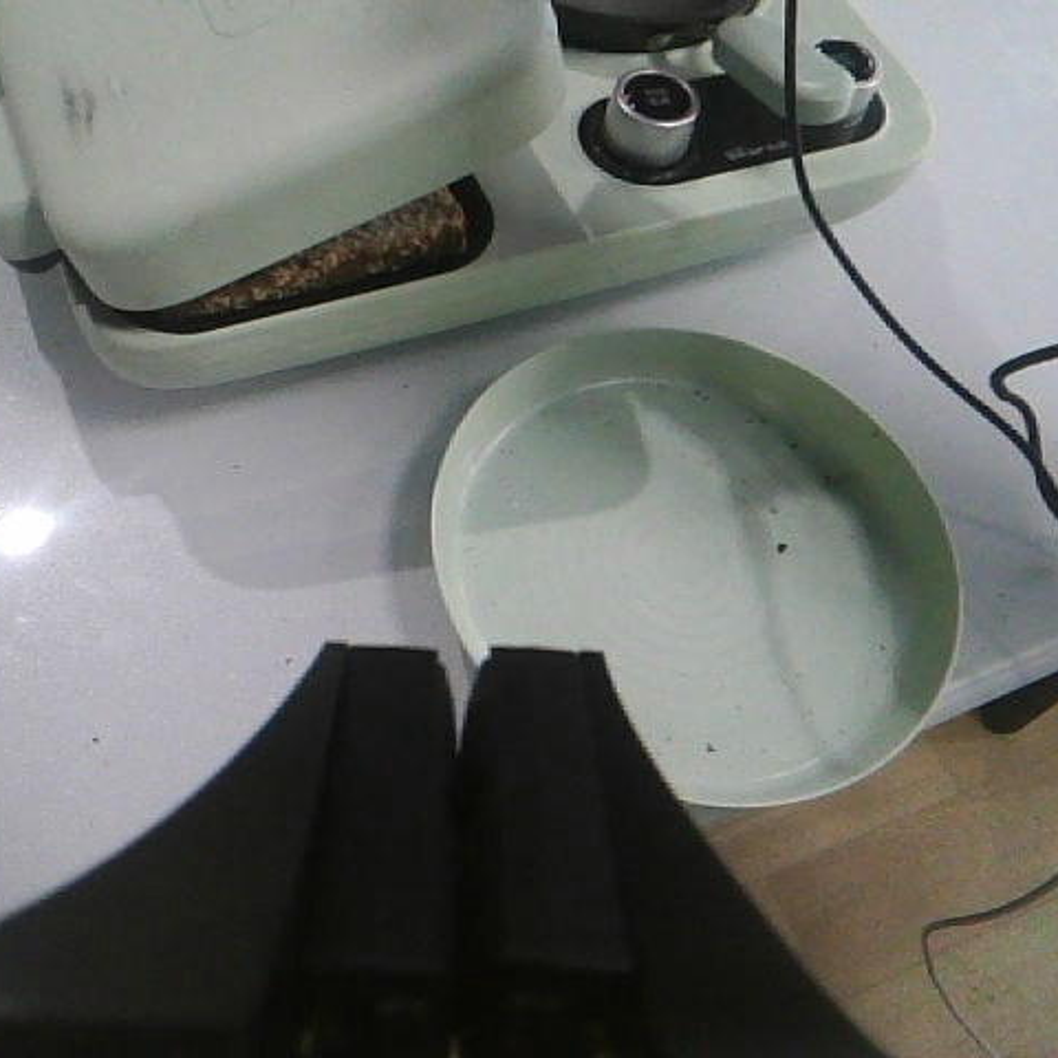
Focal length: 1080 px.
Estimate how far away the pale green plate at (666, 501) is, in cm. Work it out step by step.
Actual size ~ 18.1 cm
Edge pixels: (474, 404), (929, 706)
Size in pixels = sqrt((929 - 474)**2 + (706 - 404)**2) = 546 px
Distance = focal length * actual size / size in pixels = 1080 * 18.1 / 546 = 35.8 cm
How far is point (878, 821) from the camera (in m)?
1.14
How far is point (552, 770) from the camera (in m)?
0.09
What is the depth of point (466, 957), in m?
0.08
